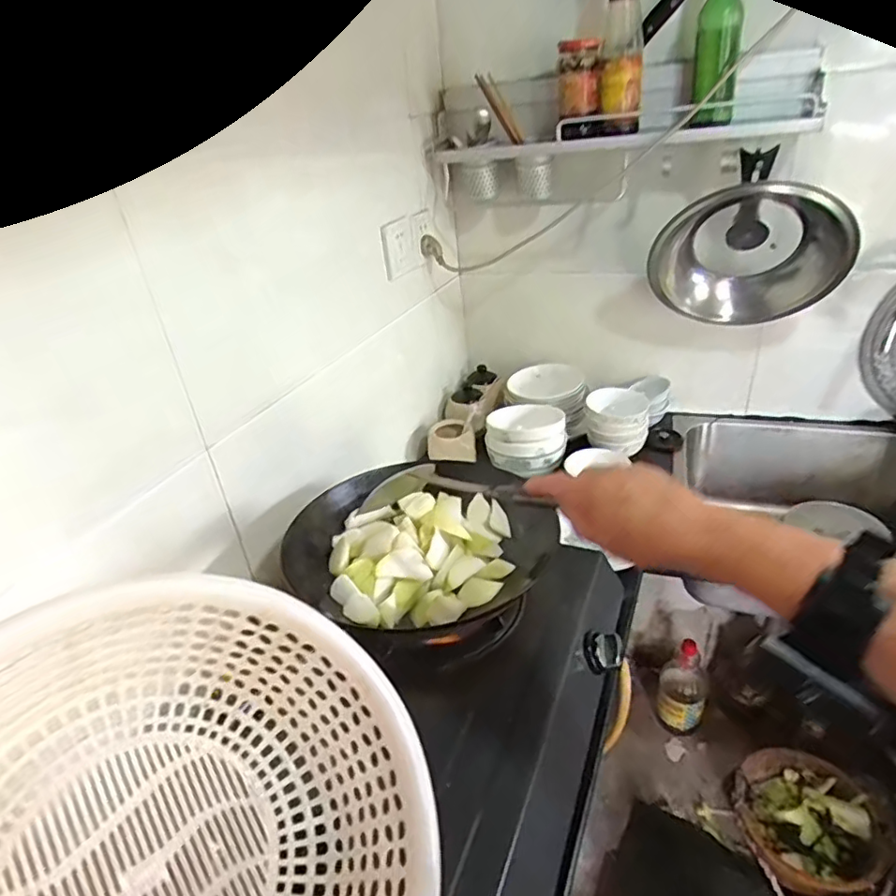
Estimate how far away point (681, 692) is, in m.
1.46
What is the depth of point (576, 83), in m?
0.92
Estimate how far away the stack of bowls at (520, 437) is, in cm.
110.3
